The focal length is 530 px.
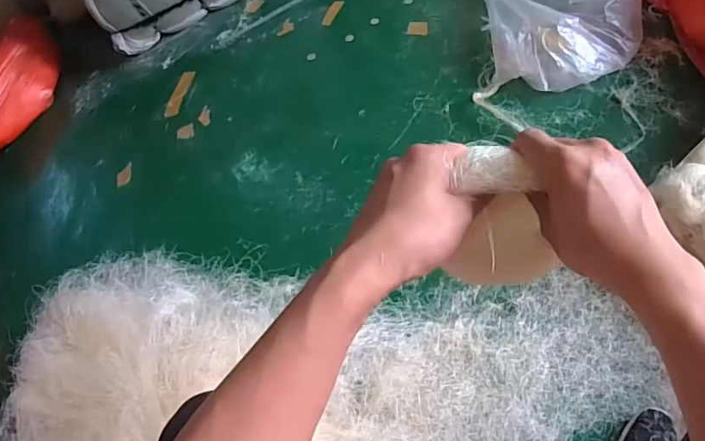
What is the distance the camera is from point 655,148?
930 mm

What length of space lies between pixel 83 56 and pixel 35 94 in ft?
0.655

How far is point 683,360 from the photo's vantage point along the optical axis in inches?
10.10

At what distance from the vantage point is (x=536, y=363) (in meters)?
0.779

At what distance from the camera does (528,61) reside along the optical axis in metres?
1.007

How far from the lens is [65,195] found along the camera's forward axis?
4.170ft

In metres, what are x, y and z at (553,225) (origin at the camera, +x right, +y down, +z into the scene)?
(0.126, 0.002, 0.318)

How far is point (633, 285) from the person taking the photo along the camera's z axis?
278 millimetres

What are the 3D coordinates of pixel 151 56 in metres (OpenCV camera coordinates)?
(-0.594, -0.481, 1.407)

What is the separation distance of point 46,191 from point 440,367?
45.90 inches

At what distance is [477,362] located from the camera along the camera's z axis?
811 mm

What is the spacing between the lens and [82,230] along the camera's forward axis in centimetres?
120.6

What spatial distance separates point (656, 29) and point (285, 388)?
1.225 meters

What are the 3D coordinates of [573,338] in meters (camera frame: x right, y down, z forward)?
(0.358, 0.188, 0.789)

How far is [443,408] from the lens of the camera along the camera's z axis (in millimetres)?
778
